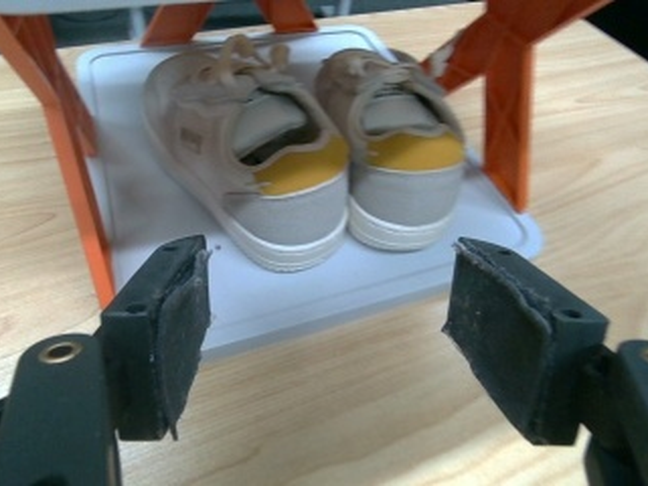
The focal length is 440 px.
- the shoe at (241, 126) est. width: 8 centimeters
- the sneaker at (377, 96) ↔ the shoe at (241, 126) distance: 7 centimeters
